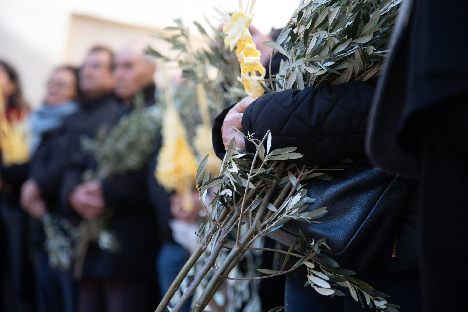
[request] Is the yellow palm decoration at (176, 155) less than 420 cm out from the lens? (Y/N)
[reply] Y
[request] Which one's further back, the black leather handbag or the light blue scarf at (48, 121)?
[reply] the light blue scarf
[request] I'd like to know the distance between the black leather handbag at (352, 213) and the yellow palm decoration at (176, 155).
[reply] 95 cm
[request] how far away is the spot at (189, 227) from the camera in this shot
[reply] 210 cm
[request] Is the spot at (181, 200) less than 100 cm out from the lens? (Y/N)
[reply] N
